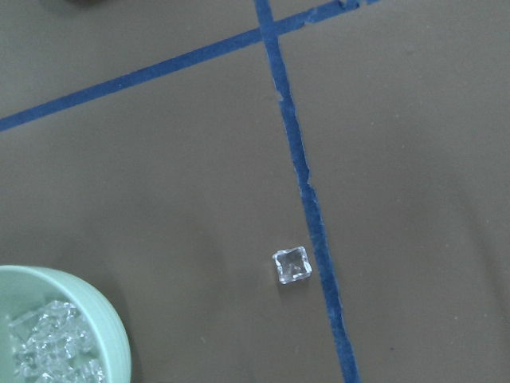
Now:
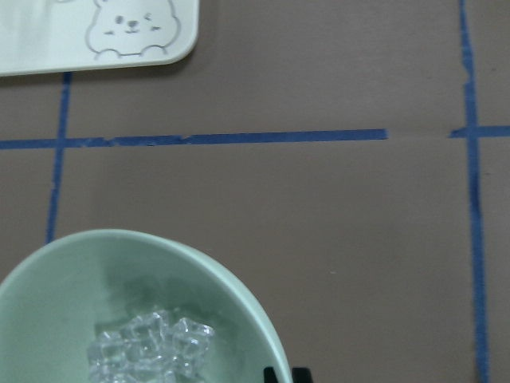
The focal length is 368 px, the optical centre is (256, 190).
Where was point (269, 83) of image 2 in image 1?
out of view
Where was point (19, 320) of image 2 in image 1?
out of view
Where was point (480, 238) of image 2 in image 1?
out of view
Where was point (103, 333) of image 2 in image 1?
out of view
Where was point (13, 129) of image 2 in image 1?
[188, 34]
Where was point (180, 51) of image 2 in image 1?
out of view
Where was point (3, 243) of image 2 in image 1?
[230, 201]
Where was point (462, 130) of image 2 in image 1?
out of view
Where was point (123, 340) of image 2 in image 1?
out of view
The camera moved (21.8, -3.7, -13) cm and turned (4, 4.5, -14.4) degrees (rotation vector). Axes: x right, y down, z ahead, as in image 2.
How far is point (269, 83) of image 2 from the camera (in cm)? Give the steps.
In image 1: out of view, so can't triangulate
Depth ≈ 36.2 cm
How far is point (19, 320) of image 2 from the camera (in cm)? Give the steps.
In image 1: out of view, so can't triangulate
Depth ≈ 18.9 cm
